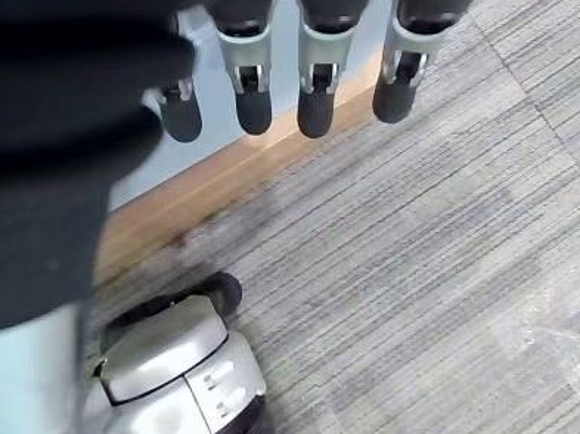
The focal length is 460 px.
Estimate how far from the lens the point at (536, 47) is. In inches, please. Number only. 25.3
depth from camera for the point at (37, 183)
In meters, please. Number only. 0.061
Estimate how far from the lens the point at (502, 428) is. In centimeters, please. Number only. 60.5
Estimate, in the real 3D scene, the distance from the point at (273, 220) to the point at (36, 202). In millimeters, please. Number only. 542
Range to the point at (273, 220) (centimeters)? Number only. 60.5
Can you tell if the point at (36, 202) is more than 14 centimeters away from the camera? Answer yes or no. no
